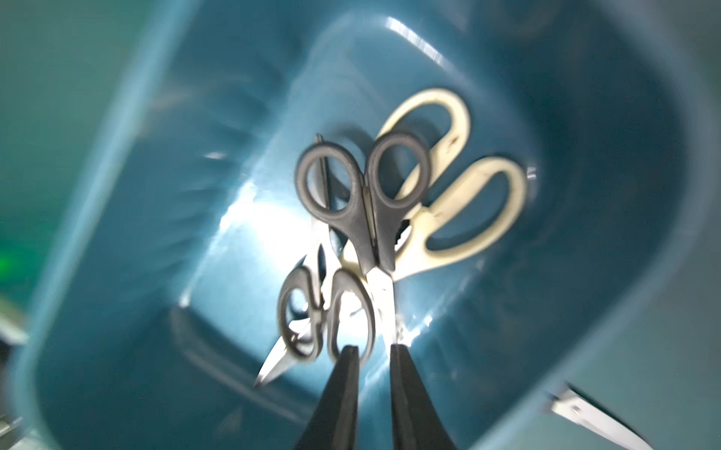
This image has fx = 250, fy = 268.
Operator: From the tips of the fingers, how far forward along the approach axis is the box located at [116, 195]?
Robot: About 20 millimeters
Operator: In end-effector terms, how much left/right and up/down until the tool tip points at the box located at [116, 195]?
Robot: Left: 87 millimeters; up: 56 millimeters
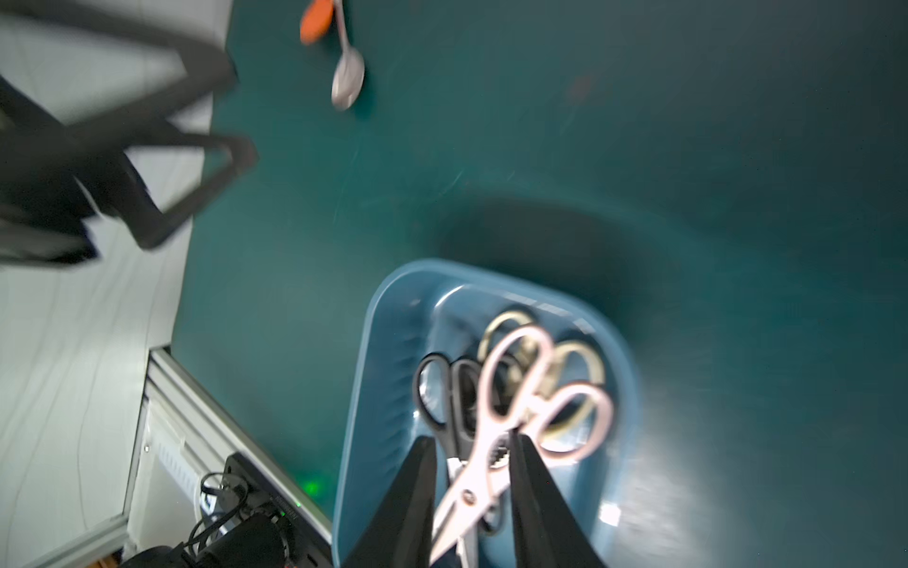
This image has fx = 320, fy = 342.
Operator: From the tips of the fingers, how far forward along the approach axis is the pink shears located at [521, 393]?
Robot: About 89 millimeters
